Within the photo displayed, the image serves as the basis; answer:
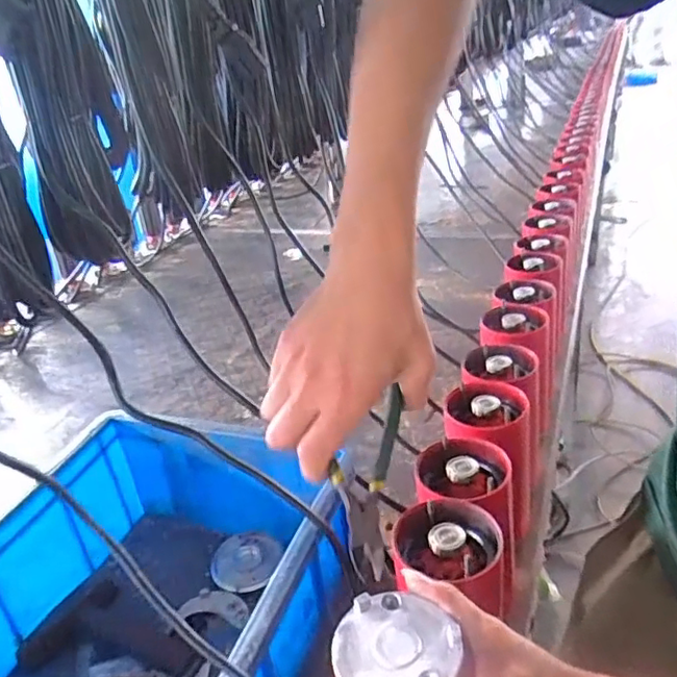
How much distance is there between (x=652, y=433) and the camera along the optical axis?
2055mm

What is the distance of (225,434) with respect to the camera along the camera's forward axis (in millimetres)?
610

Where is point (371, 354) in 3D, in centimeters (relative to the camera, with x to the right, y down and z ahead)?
(2.0, 1.0, 37.9)

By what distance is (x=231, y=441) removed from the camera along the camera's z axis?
0.609 m

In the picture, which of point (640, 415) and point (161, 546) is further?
point (640, 415)

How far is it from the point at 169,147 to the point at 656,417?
6.783 feet

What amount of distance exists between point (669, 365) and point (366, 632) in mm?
2431

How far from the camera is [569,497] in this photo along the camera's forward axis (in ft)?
5.971

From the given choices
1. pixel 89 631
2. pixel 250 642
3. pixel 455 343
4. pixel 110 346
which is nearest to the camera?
pixel 250 642

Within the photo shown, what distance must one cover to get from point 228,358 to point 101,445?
1.412ft

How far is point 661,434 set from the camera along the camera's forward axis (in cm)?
205.1

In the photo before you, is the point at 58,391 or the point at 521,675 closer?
the point at 521,675

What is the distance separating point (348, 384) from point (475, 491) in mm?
190

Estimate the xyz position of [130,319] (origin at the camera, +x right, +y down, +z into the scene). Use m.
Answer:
(-0.447, -0.041, 1.304)

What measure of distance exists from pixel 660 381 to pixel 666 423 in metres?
0.247

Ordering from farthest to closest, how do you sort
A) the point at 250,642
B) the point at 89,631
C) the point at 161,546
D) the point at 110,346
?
the point at 110,346 → the point at 161,546 → the point at 89,631 → the point at 250,642

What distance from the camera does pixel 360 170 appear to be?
41.1cm

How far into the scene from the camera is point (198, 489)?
661 mm

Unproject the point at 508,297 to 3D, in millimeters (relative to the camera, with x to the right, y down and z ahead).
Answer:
(219, -53, 778)

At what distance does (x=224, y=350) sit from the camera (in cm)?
111.3

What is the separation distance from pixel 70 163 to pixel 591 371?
7.696 ft

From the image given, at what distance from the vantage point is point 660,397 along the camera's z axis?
2.245 metres
